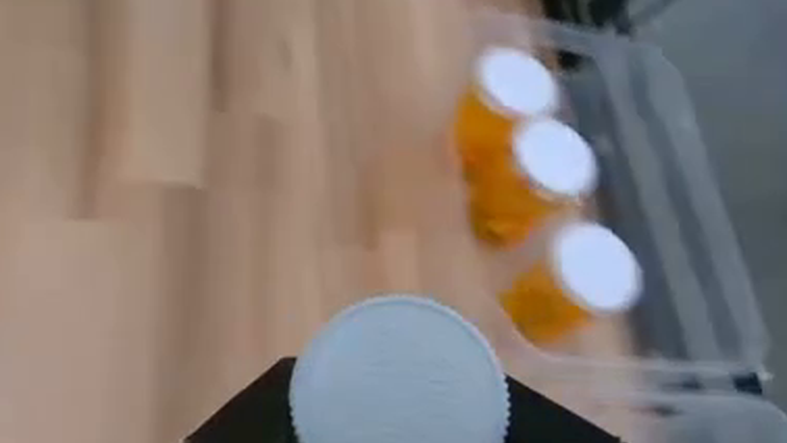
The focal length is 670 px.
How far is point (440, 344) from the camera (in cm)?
8.3
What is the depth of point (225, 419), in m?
0.081
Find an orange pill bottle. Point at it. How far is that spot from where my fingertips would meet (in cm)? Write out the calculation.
Where the fingertips would meet: at (392, 381), depth ≈ 10.9 cm
Orange pill bottle: at (581, 285), depth ≈ 32.1 cm
Forward = object depth − fingertip depth = 32.1 − 10.9 = 21.2 cm
Right of the fingertips ≈ 11.2 cm
Down from the fingertips ≈ -0.9 cm
Distance = √(forward² + right² + down²) = √(21.2² + 11.2² + (-0.9)²) = 24.0 cm
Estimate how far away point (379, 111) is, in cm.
42.2
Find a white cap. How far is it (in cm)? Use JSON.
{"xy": [400, 392], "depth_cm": 8.1}
